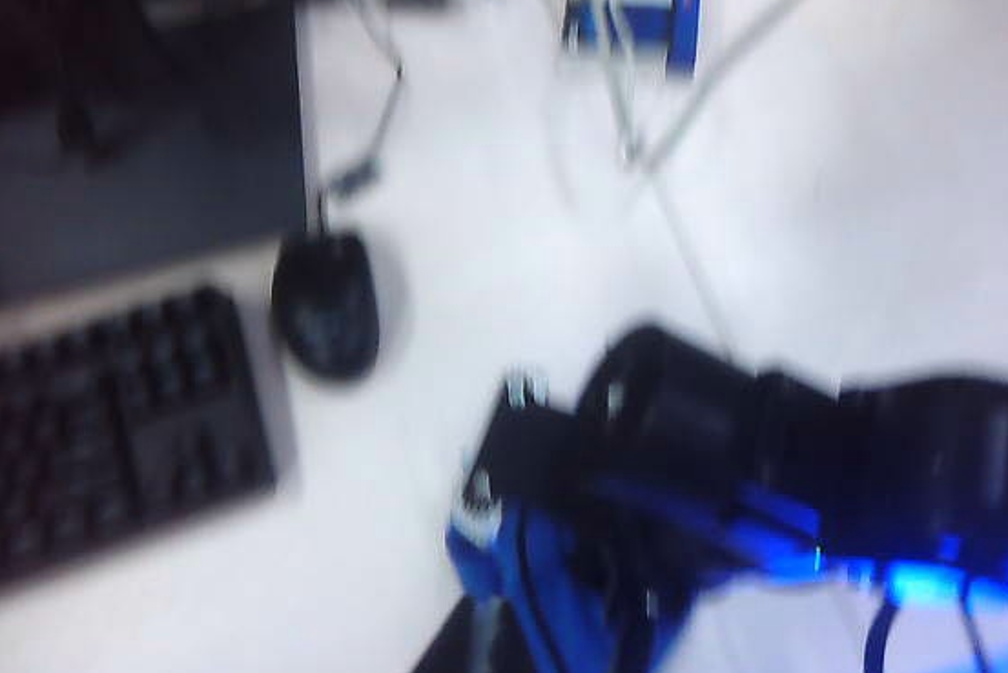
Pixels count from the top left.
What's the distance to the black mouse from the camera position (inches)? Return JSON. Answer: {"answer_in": 19.6}
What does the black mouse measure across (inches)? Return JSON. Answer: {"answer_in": 2.5}
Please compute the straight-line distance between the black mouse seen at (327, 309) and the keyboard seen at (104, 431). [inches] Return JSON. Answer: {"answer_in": 5.4}
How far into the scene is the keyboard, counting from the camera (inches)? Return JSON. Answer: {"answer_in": 18.5}
